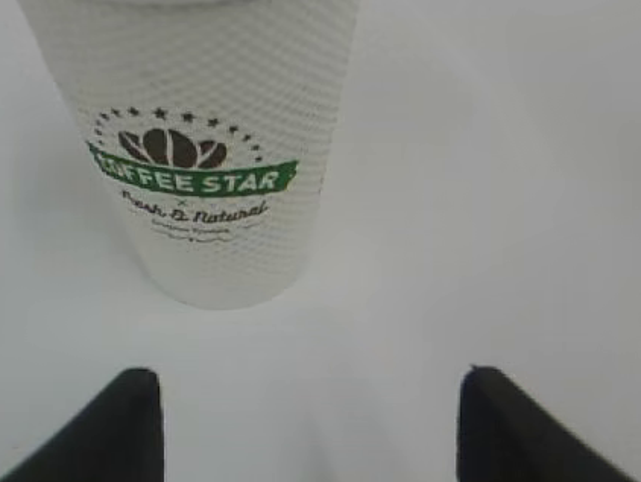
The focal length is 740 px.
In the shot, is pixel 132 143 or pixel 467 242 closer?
pixel 132 143

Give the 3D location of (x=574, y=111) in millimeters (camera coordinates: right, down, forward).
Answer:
(107, -54, 318)

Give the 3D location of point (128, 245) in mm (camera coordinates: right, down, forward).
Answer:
(-67, 2, 260)

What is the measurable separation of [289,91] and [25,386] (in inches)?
4.74

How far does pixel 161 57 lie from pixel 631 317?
0.171m

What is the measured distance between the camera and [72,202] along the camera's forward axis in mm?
274

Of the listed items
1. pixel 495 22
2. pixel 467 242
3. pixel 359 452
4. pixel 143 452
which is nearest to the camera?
pixel 143 452

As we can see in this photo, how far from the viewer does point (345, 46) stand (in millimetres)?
185

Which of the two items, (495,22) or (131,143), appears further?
(495,22)

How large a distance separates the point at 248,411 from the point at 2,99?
186 millimetres

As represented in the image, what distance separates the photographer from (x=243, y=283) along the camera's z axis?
9.19 inches

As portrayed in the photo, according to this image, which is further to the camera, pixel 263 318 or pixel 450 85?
pixel 450 85

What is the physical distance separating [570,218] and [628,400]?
75 mm

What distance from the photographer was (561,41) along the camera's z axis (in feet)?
1.160

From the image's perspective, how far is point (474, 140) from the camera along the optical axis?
30.4cm

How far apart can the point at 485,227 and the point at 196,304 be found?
10.7cm

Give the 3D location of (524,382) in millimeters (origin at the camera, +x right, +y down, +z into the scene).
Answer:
(61, 42, 226)

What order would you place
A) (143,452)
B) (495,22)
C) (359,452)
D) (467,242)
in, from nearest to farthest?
1. (143,452)
2. (359,452)
3. (467,242)
4. (495,22)

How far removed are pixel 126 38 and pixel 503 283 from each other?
0.153m

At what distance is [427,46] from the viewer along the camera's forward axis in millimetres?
350

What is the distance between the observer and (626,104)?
0.322 meters

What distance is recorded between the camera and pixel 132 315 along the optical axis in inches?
9.44

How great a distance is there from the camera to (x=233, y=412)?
21.6cm
